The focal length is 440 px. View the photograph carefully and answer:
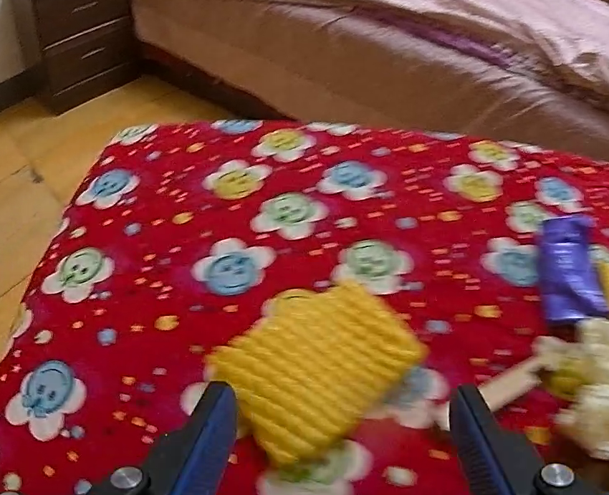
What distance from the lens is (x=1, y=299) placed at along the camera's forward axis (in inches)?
33.91

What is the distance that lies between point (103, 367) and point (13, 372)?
5.0cm

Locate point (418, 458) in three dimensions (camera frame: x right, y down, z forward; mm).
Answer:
(44, 84, 156)

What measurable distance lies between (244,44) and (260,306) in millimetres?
1149

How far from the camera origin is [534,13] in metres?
1.027

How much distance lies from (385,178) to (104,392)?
0.695ft

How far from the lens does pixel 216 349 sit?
191 millimetres

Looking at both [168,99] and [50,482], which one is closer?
[50,482]

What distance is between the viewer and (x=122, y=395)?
0.171m

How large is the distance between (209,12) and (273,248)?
48.36 inches

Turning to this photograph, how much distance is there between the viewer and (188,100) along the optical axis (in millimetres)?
1488

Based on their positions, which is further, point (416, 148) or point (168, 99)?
point (168, 99)

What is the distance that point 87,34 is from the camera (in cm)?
135.5

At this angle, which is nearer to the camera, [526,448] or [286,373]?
[526,448]

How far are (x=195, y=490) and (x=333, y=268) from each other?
16.1 cm

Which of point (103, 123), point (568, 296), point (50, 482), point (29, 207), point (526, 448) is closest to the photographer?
point (526, 448)

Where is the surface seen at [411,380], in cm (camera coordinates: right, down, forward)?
(4.7, 5.9, 18.5)

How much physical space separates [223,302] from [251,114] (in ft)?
3.953

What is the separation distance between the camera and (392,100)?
952 millimetres

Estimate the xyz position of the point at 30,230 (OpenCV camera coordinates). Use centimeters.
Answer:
(-74.2, -5.8, 102.4)

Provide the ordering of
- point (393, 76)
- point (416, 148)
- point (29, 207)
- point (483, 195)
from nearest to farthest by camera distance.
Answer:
point (483, 195)
point (416, 148)
point (393, 76)
point (29, 207)

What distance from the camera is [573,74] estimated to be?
2.274ft

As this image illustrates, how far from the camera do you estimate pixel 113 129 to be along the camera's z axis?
4.477ft
